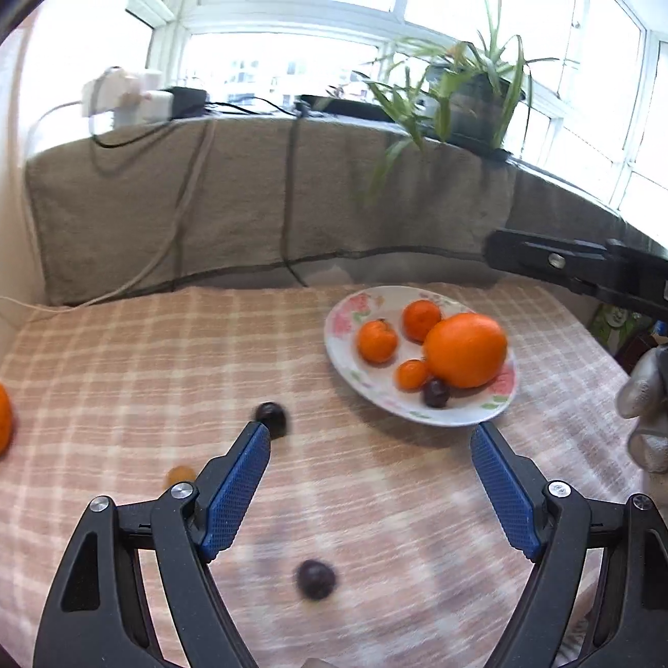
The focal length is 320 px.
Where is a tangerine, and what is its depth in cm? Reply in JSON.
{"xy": [466, 349], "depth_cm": 24.6}
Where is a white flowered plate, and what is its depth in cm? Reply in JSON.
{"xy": [469, 407], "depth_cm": 24.5}
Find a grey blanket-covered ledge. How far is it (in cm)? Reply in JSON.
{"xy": [115, 235], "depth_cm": 25.8}
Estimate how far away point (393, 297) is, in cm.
33.6
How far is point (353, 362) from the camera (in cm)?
26.0
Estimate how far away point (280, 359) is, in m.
0.274
